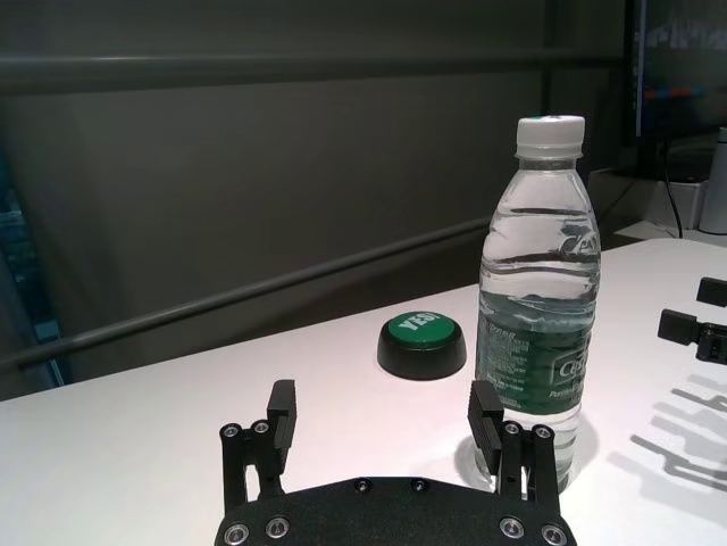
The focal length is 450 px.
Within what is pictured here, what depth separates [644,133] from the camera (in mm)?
934

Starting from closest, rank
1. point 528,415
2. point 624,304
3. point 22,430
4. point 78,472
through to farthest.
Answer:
point 528,415 < point 78,472 < point 22,430 < point 624,304

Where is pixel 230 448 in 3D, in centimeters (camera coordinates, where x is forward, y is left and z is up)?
(13.8, 4.0, -5.5)

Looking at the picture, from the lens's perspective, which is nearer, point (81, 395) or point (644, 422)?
point (644, 422)

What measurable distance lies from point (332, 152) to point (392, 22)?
1.013 feet

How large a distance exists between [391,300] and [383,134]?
42.7cm

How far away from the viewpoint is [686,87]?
1.005 metres

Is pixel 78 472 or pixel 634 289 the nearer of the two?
pixel 78 472

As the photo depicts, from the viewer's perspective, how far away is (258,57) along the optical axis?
25.11 inches

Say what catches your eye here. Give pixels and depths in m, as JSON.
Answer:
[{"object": "bottle", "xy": [539, 306], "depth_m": 0.233}]

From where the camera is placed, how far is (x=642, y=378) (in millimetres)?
390

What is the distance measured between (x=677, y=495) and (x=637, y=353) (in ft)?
0.581

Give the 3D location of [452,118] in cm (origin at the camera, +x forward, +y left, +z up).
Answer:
(112.5, -23.5, 38.8)

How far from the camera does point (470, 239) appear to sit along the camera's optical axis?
1.280 meters

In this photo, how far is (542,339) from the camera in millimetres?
239

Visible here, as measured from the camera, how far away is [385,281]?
1166 mm

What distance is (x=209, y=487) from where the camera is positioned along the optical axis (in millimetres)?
310

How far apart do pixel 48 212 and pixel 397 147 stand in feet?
2.363
